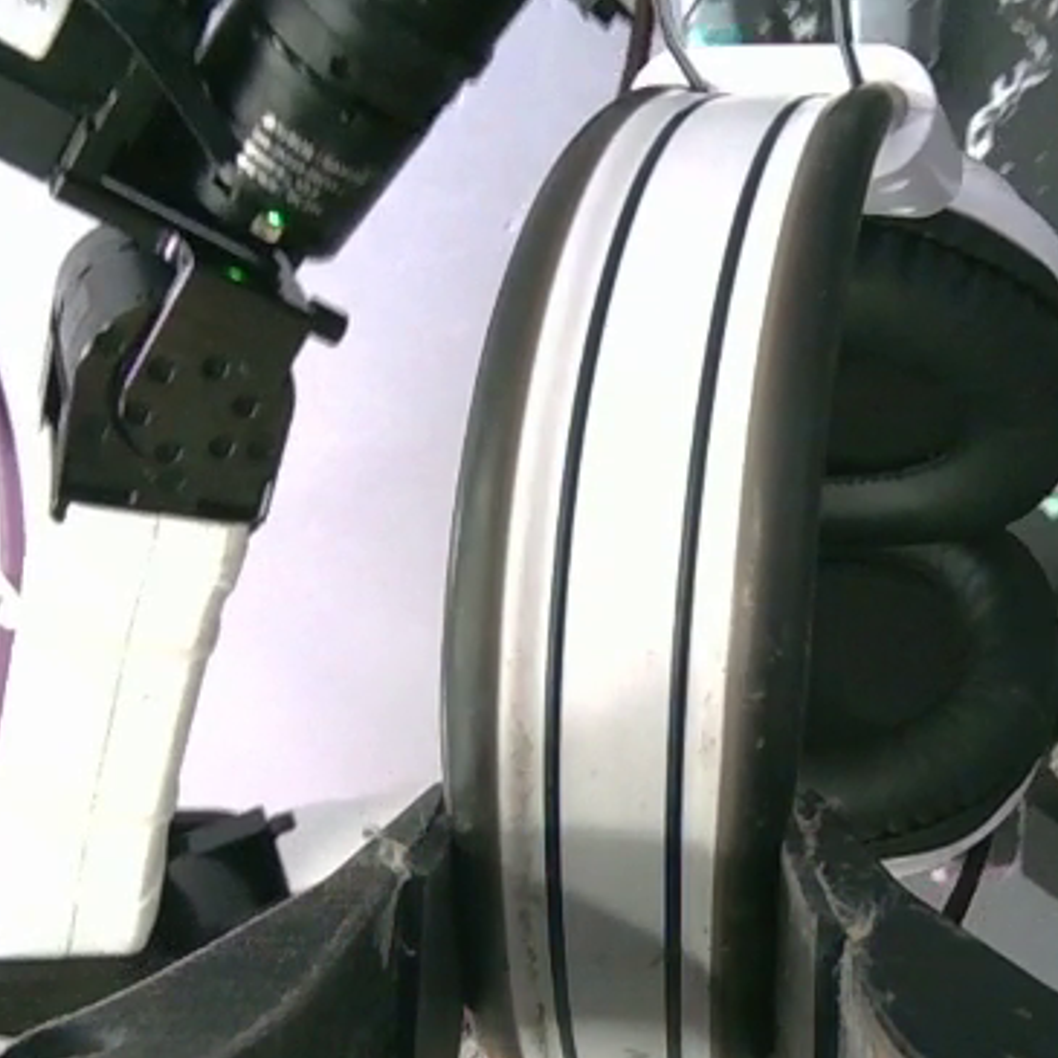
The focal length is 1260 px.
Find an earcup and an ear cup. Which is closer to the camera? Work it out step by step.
Earcup: pixel (960, 352), depth: about 16.2 cm
Ear cup: pixel (934, 618), depth: about 18.2 cm
Compare the depths: 16.2 < 18.2
Closer: earcup
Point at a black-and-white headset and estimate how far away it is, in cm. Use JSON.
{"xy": [781, 395], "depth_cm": 12.2}
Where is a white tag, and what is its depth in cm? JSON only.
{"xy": [21, 18], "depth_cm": 28.0}
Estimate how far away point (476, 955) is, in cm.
13.0
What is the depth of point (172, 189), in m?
0.322
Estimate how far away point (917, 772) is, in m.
0.178
